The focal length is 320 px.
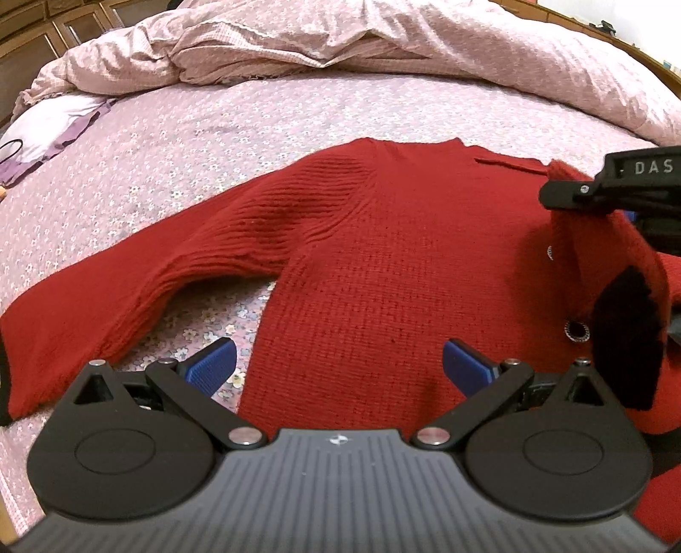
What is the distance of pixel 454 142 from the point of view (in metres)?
0.33

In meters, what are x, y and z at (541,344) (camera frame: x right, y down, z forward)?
(0.131, 0.050, 0.172)

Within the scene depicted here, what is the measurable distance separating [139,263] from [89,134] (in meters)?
0.48

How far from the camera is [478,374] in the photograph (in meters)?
0.10

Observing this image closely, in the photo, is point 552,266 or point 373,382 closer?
point 373,382

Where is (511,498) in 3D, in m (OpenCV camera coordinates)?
(0.030, 0.040, 0.038)

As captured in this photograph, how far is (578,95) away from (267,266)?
716 mm

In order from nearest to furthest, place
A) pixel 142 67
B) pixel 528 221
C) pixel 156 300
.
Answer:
pixel 156 300 < pixel 528 221 < pixel 142 67

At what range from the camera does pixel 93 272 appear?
7.78 inches

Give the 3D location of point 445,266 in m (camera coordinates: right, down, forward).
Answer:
(0.073, -0.001, 0.214)

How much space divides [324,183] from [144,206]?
0.18 meters

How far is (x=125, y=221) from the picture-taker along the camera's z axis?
257 millimetres

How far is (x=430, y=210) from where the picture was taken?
0.25 m

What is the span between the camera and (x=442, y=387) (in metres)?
0.16

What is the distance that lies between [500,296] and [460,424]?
158 mm

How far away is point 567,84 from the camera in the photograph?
1.484ft

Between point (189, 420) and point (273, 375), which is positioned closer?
point (189, 420)

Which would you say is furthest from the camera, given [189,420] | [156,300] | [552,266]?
[552,266]

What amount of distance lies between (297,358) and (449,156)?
260mm

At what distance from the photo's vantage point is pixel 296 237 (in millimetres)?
224

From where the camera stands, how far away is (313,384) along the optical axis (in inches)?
6.26

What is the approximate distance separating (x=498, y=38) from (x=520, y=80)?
0.335ft

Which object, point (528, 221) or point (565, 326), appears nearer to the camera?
point (565, 326)
